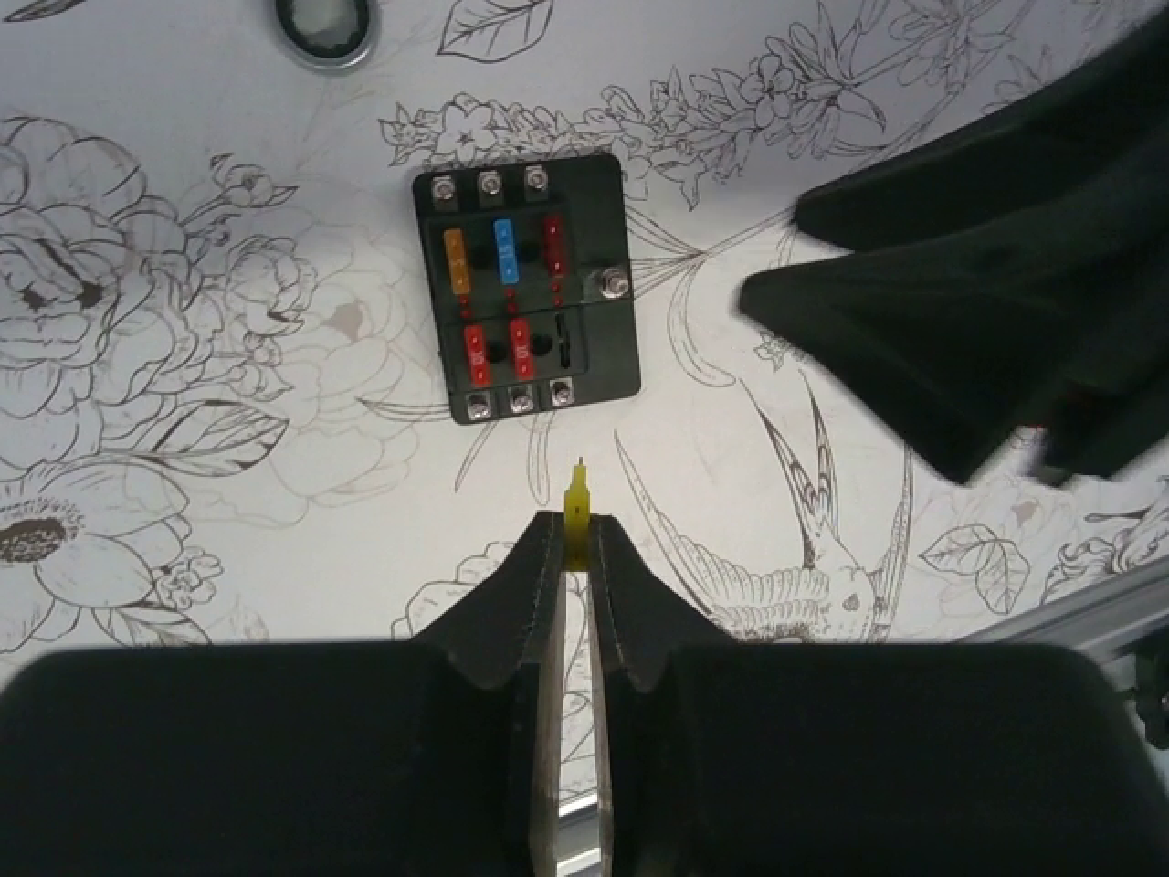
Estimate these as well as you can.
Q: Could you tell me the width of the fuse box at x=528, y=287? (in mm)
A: roughly 70 mm
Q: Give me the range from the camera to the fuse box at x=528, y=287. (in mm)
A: roughly 234 mm
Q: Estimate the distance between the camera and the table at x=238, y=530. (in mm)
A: roughly 253 mm
